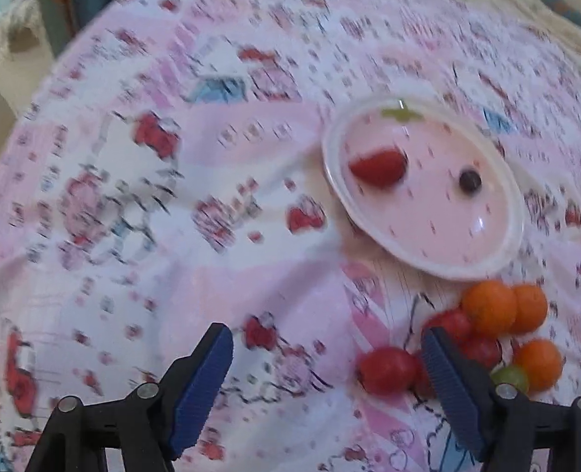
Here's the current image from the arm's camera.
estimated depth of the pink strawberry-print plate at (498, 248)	8in.
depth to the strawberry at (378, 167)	9in.
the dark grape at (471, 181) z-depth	10in.
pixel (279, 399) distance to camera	6in.
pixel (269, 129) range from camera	9in.
